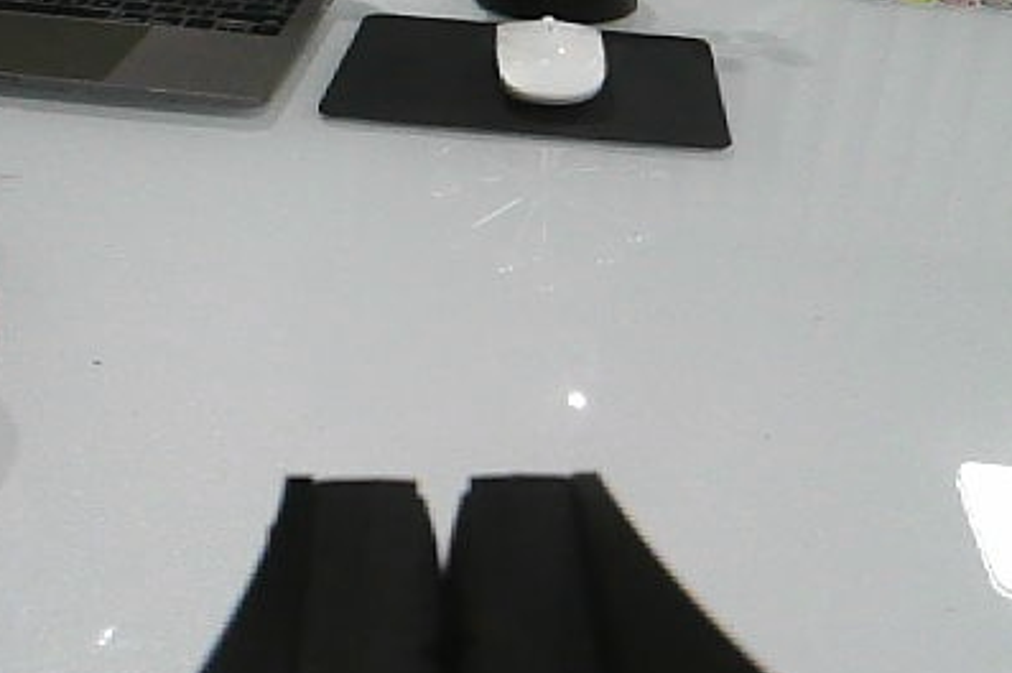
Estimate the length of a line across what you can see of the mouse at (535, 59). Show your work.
True size ~ 5.5 cm
Opposite edges: (498, 59), (602, 59)
Size in pixels = 602 - 498 = 104 px
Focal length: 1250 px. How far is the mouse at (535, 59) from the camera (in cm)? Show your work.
Distance = focal length * true size / size in pixels = 1250 * 5.5 / 104 = 66.1 cm
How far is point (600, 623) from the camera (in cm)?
9.5
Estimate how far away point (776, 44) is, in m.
0.758
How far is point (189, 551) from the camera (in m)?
0.357
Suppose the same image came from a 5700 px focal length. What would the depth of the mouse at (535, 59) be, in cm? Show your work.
Distance = focal length * true size / size in pixels = 5700 * 5.5 / 104 = 301.4 cm
